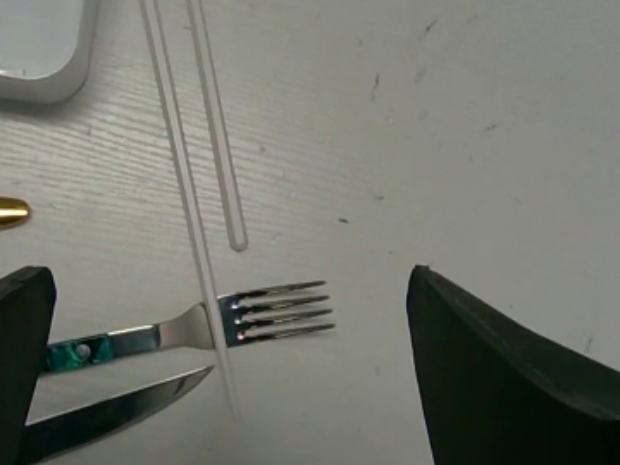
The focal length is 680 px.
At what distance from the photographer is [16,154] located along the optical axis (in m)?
0.297

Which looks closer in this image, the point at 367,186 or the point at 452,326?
the point at 452,326

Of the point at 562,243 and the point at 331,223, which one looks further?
the point at 562,243

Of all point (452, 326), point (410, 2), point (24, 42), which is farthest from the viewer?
point (410, 2)

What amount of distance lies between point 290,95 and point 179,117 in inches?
2.16

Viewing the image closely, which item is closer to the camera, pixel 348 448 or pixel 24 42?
pixel 24 42

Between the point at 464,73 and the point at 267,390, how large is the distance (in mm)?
186

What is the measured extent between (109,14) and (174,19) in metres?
0.031

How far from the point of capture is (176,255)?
0.310 meters

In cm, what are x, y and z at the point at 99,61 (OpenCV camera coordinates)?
(-9.9, -8.1, 30.8)

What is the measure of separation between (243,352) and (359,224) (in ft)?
0.270

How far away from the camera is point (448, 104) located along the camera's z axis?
0.346m

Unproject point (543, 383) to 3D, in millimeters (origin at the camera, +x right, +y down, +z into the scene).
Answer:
(30, 19, 89)

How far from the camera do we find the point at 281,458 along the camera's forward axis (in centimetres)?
31.5

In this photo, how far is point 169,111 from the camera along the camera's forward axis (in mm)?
311

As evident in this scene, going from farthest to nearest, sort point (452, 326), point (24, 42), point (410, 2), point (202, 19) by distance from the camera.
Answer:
point (410, 2), point (202, 19), point (24, 42), point (452, 326)

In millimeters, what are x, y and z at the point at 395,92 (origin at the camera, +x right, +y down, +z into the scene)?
(42, -70, 340)

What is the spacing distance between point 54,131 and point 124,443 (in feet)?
0.477

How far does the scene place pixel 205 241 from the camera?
0.314 meters

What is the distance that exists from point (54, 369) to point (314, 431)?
122 millimetres

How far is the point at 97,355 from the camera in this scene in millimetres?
293

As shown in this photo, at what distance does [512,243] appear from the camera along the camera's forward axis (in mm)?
348

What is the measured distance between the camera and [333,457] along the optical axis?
320mm
